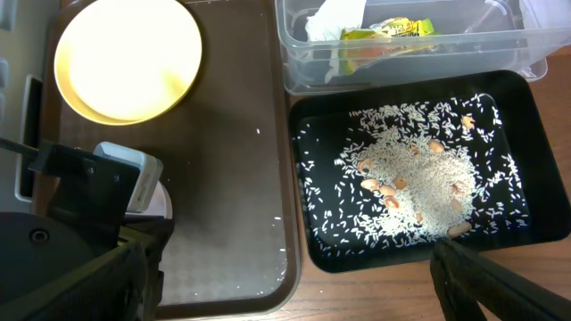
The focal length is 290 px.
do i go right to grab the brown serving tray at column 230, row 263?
Nope
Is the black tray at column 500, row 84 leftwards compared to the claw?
Nope
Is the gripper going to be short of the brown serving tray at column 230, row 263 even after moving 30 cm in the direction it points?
Nope
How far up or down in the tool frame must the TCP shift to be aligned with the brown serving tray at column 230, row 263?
Down 16.9 cm
